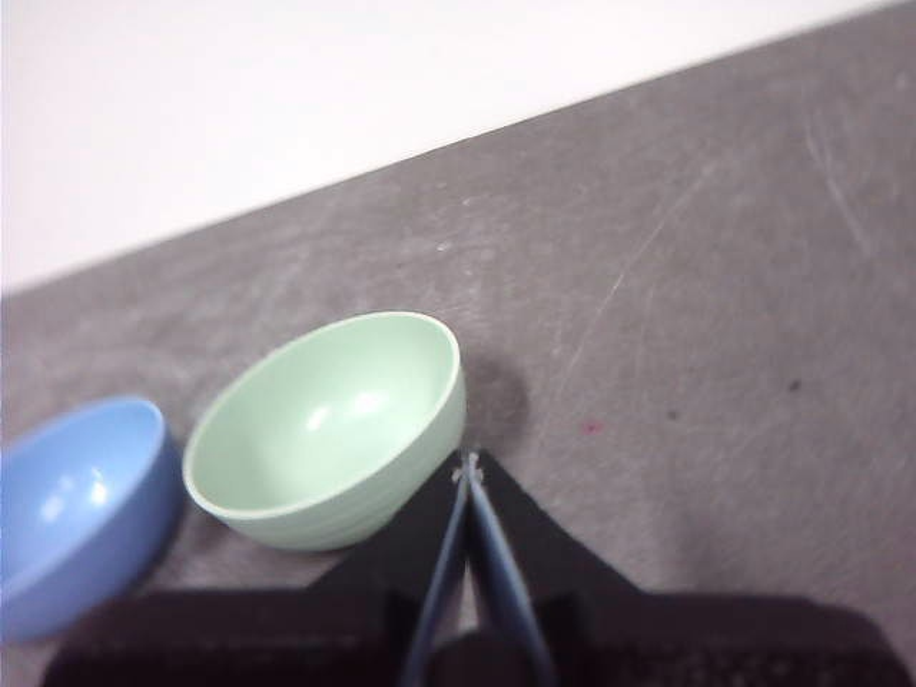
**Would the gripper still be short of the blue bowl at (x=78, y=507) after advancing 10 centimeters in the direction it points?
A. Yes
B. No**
A.

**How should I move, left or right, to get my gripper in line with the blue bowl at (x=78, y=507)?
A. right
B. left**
B.

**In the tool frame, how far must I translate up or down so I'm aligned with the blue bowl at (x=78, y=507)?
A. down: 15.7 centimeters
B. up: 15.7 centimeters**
A.

